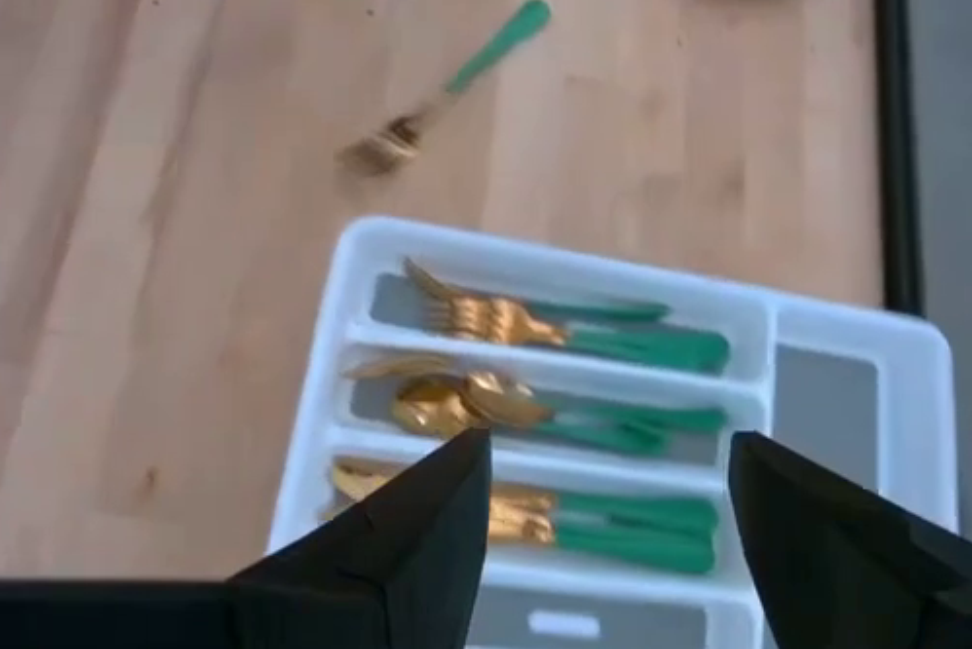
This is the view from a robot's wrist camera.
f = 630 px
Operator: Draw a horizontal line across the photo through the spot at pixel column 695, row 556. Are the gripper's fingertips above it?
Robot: Yes.
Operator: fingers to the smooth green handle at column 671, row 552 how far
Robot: Around 11 inches to the smooth green handle at column 671, row 552.
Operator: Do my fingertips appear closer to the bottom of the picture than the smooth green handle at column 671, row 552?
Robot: No.
